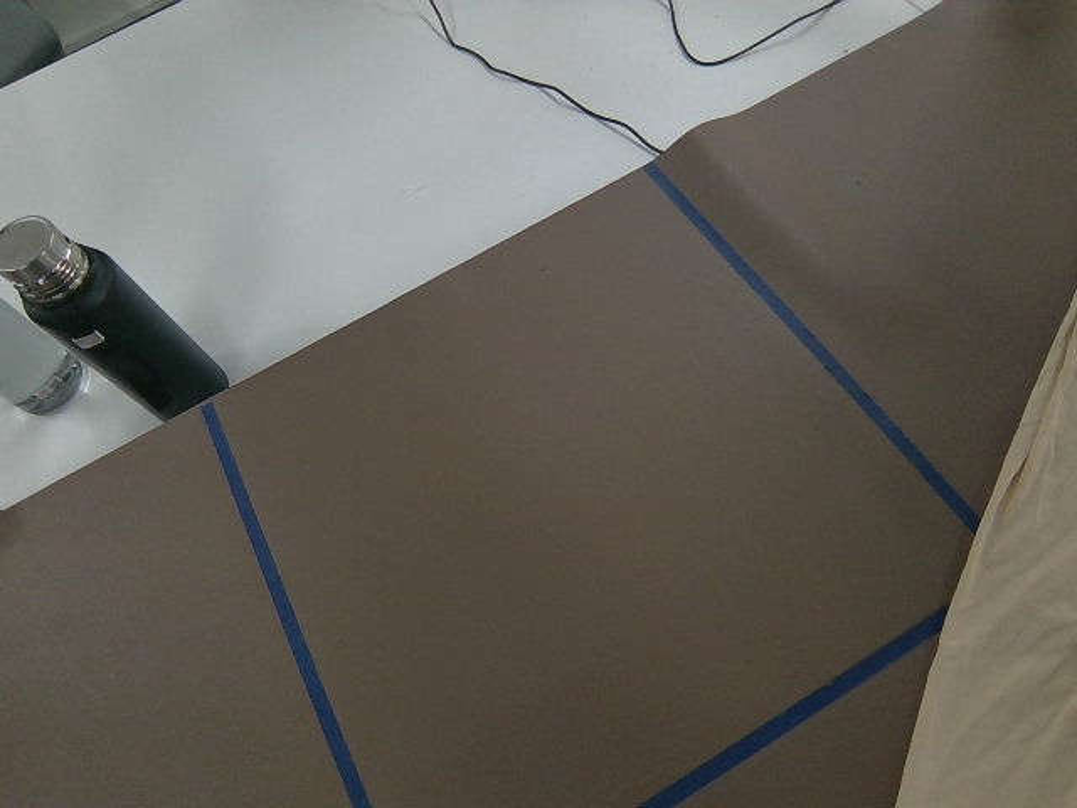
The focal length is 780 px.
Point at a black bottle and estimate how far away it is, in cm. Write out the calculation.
Pixel: (73, 287)
Endpoints: (78, 354), (134, 282)
Apparent span = sqrt((134 - 78)^2 + (354 - 282)^2) = 91 px
Real span ≈ 6.6 cm
Distance from the camera = focal length * real span / apparent span = 780 * 6.6 / 91 = 56.6 cm
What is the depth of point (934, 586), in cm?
46.5
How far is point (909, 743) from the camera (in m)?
0.430
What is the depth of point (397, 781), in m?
0.457
